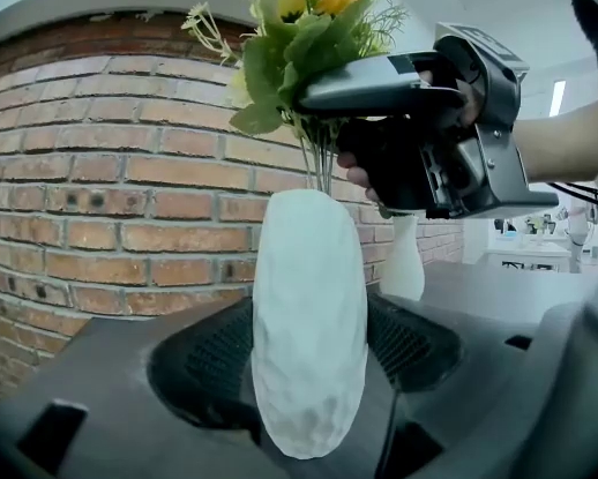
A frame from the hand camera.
Input: So how far away from us is point 466,211 in this picture?
Output: 89 millimetres
Input: 50 millimetres: is the vase at 311,327 farther than that from the camera?
Output: yes
Input: What's the distance to point 471,231 from the camera position?
Output: 991 millimetres
Input: distance from camera to point 445,230?
Output: 811 millimetres
Input: Where along the depth axis is point 222,197, counting from the camera?
Output: 310 millimetres
Input: Is point 292,162 nearer than 200 millimetres to the camera or not?
Output: no
Input: Compute the depth of point 225,292 in camera coordinates.
Output: 330 millimetres
